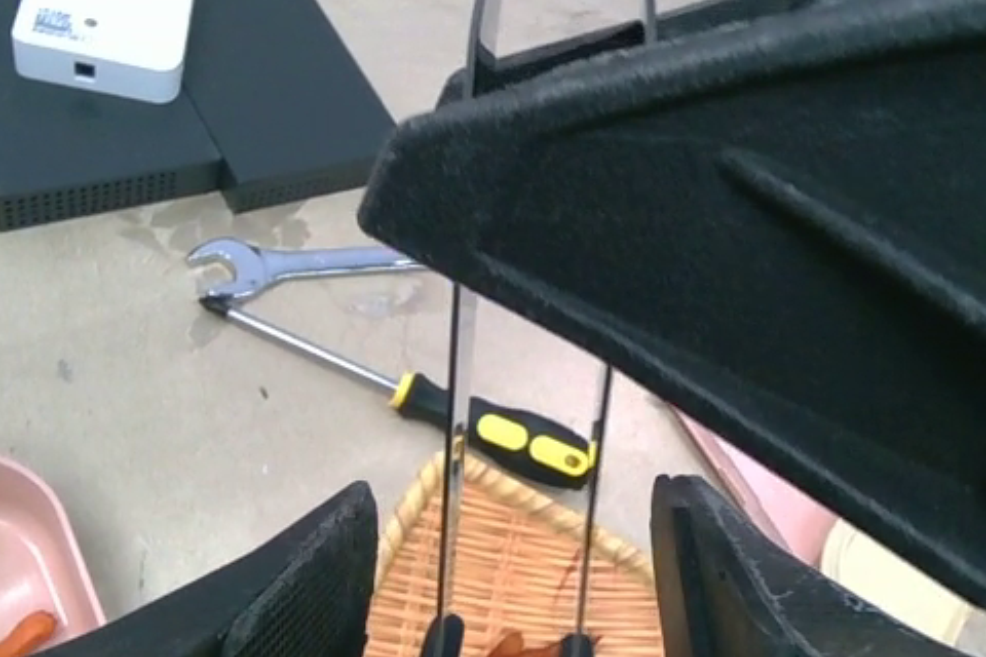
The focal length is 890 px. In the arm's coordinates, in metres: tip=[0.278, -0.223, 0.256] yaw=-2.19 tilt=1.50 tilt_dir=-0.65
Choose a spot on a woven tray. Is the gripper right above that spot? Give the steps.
Woven tray: at (516, 553)
Spot straight below the gripper: (528, 488)
Gap right in the image ≈ 0.072 m
Gap up in the image ≈ 0.089 m (as if seen from straight overhead; perspective puts the point's pixel below the landing spot)
Image right, in the arm's axes = (cos(yaw), sin(yaw)) = (cos(-2.19), sin(-2.19)) = (-0.580, -0.814)
Image up, in the arm's axes = (-sin(yaw), cos(yaw)) = (0.814, -0.580)
Move = gap right × image right + gap up × image up = 0.072 × (-0.580, -0.814) + 0.089 × (0.814, -0.580) = (0.031, -0.110) m
New position = tip + move = (0.278, -0.223) + (0.031, -0.110) = (0.309, -0.333) m
Distance to move = √(0.031² + (-0.110)²) = 0.114 m
Lined up (within 0.02 m)? 0.114 ≥ 0.02, so no
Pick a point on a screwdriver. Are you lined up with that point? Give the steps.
Screwdriver: at (528, 444)
Spot straight below the gripper: (528, 488)
Gap right in the image ≈ 0.073 m
Gap up in the image ≈ 0.140 m
Image right, in the arm's axes = (cos(yaw), sin(yaw)) = (cos(-2.19), sin(-2.19)) = (-0.580, -0.814)
Image up, in the arm's axes = (-sin(yaw), cos(yaw)) = (0.814, -0.580)
Move = gap right × image right + gap up × image up = 0.073 × (-0.580, -0.814) + 0.140 × (0.814, -0.580) = (0.072, -0.141) m
New position = tip + move = (0.278, -0.223) + (0.072, -0.141) = (0.350, -0.364) m
Distance to move = √(0.072² + (-0.141)²) = 0.158 m
Lined up (within 0.02 m)? 0.158 ≥ 0.02, so no
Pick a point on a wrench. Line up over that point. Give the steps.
Wrench: at (263, 265)
Spot straight below the gripper: (528, 488)
Gap right in the image ≈ -0.061 m
Gap up in the image ≈ 0.218 m
Image right, in the arm's axes = (cos(yaw), sin(yaw)) = (cos(-2.19), sin(-2.19)) = (-0.580, -0.814)
Image up, in the arm's axes = (-sin(yaw), cos(yaw)) = (0.814, -0.580)
Move = gap right × image right + gap up × image up = -0.061 × (-0.580, -0.814) + 0.218 × (0.814, -0.580) = (0.213, -0.077) m
New position = tip + move = (0.278, -0.223) + (0.213, -0.077) = (0.491, -0.300) m
Distance to move = √(0.213² + (-0.077)²) = 0.226 m
Lined up to begin with (within 0.02 m)? 0.226 ≥ 0.02, so no
